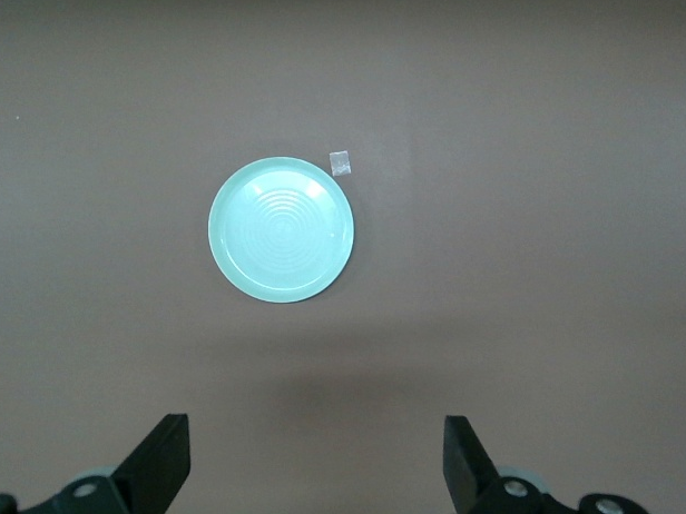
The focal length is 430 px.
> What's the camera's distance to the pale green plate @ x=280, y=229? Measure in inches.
Roughly 21.9 inches.
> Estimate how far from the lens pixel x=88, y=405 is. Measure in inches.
I'd estimate 22.7 inches.
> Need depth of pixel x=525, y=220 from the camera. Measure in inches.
Close to 21.8 inches.
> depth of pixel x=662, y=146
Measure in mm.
About 545 millimetres from the camera.
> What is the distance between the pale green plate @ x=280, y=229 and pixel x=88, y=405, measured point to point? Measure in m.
About 0.353 metres, straight-line.
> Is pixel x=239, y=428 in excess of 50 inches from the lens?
Nope
